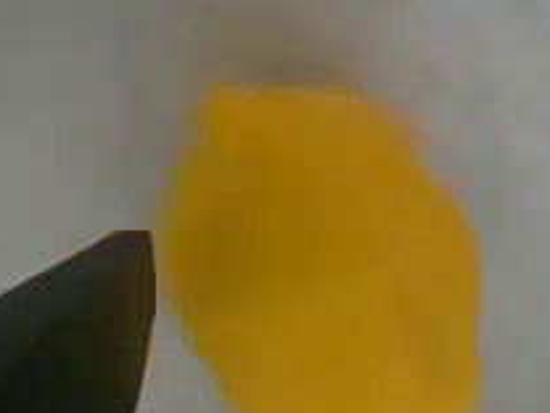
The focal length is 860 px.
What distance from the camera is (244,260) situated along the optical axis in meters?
0.14

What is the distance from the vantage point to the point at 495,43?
15.1cm

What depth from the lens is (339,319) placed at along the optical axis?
14.2cm

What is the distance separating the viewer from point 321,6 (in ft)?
0.47

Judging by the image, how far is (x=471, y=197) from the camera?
6.62 inches

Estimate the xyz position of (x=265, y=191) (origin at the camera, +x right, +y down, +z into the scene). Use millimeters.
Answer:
(-1, -3, 144)

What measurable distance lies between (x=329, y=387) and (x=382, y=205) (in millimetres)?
31

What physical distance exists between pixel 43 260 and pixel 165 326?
0.092 feet

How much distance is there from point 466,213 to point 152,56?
70 mm

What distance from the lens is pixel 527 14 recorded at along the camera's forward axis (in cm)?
14.9

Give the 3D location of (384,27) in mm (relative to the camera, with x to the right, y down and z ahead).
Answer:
(19, -31, 146)

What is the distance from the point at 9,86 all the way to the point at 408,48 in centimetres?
6.8

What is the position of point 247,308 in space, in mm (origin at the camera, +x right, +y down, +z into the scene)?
(-4, 16, 145)

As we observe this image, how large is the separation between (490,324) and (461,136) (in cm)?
4.9

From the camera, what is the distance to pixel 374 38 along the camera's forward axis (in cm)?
14.7

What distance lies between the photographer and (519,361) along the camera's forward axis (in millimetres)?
195

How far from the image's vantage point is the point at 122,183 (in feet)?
0.51

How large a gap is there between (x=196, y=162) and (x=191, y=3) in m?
0.03
